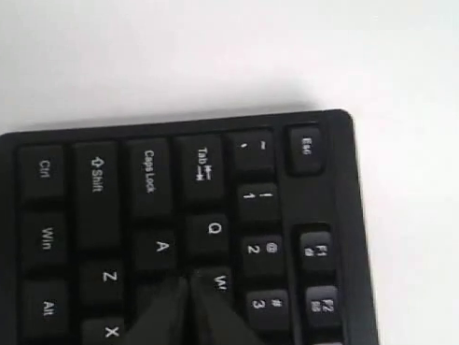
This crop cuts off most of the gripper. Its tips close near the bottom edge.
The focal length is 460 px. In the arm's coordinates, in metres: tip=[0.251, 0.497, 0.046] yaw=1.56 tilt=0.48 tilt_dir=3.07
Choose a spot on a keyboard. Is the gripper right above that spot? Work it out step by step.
Keyboard: at (244, 203)
Spot straight below the gripper: (178, 311)
Gap right in the image ≈ 0.022 m
Gap up in the image ≈ 0.039 m
Image right, in the arm's axes = (cos(yaw), sin(yaw)) = (cos(1.56), sin(1.56)) = (0.011, 1.000)
Image up, in the arm's axes = (-sin(yaw), cos(yaw)) = (-1.000, 0.011)
Move = gap right * image right + gap up * image up = 0.022 * (0.011, 1.000) + 0.039 * (-1.000, 0.011) = (-0.039, 0.022) m
New position = tip + move = (0.251, 0.497) + (-0.039, 0.022) = (0.212, 0.519) m
Distance to move = sqrt((-0.039)^2 + 0.022^2) = 0.045 m
Lined up (within 0.02 m)? 0.045 >= 0.02, so no
